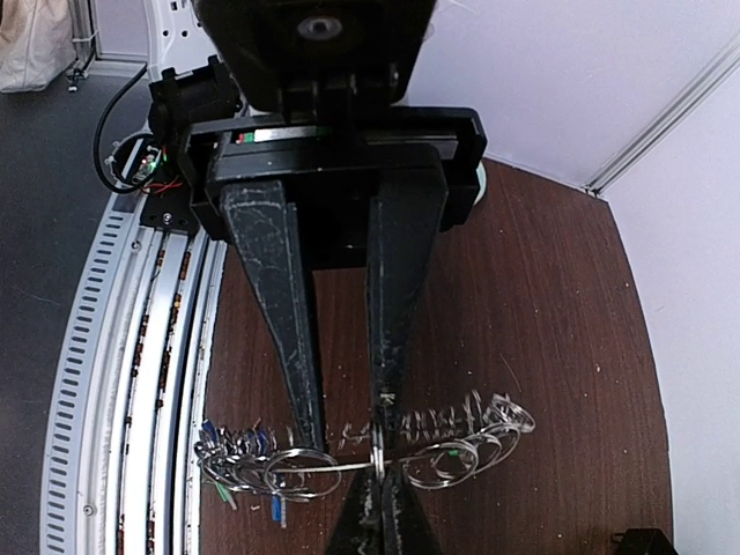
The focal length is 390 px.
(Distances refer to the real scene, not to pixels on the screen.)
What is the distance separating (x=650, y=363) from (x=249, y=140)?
2.350 feet

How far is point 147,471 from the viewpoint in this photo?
28.6 cm

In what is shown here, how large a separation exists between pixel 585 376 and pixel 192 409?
0.50 meters

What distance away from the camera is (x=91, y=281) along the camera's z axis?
33.7cm

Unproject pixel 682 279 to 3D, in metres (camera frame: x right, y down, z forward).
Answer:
(0.539, 0.008, 0.543)

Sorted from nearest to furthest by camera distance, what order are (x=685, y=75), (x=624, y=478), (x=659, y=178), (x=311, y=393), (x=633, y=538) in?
(x=311, y=393) → (x=633, y=538) → (x=624, y=478) → (x=685, y=75) → (x=659, y=178)

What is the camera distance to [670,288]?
567mm

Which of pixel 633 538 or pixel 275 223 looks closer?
pixel 275 223

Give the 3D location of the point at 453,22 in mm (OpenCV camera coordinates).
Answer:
(113, -364, 479)

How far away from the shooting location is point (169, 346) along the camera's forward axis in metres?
0.34

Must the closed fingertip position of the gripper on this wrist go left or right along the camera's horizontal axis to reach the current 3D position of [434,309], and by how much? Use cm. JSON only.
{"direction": "right", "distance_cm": 6.8}

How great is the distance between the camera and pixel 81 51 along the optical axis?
1.395 feet

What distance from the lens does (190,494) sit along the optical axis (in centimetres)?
29.1

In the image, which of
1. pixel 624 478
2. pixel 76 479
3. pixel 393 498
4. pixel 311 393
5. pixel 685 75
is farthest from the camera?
pixel 685 75

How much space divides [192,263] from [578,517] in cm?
56.4

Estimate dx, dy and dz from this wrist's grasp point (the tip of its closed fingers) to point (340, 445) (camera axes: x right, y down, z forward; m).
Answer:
(-0.036, 0.112, 0.265)

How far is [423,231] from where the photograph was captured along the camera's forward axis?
0.11 meters

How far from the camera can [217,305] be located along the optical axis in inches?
14.97

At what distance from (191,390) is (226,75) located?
30.0cm

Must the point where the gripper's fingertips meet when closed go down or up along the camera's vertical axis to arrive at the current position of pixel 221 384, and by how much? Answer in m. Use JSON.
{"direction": "down", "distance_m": 0.050}

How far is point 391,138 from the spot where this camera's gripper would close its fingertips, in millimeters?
101

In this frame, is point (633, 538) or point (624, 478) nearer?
point (633, 538)

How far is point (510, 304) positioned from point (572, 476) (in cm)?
25.0

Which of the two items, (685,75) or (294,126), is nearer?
(294,126)

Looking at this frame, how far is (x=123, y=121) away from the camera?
0.43 metres

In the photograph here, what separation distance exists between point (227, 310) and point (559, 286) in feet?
1.53

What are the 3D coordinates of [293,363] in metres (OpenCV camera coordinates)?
(-0.022, 0.024, 0.102)
